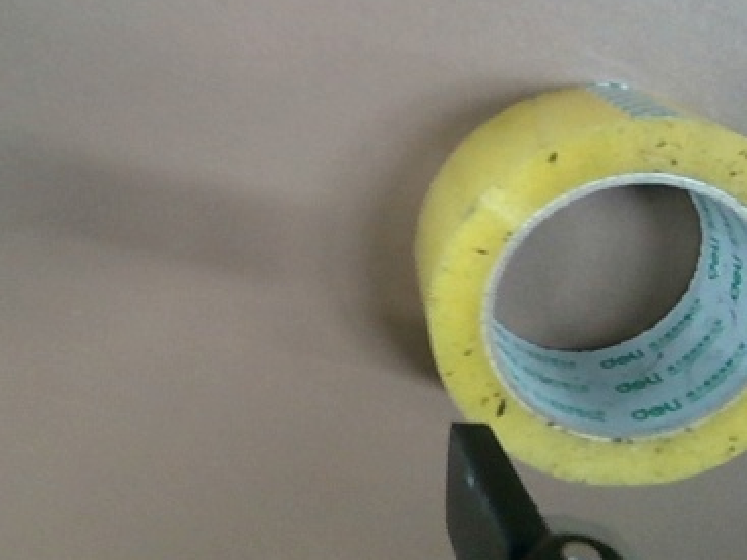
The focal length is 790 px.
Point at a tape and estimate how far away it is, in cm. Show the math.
Position in the image: (670, 402)
Edges: (546, 471), (696, 119)
Size in pixels = √((696 − 546)² + (471 − 119)²) = 383 px
Actual size ≈ 11.0 cm
Depth = focal length × actual size / size in pixels = 790 × 11.0 / 383 = 22.7 cm
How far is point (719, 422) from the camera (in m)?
0.222
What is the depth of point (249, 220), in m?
0.268
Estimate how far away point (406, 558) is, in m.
0.299
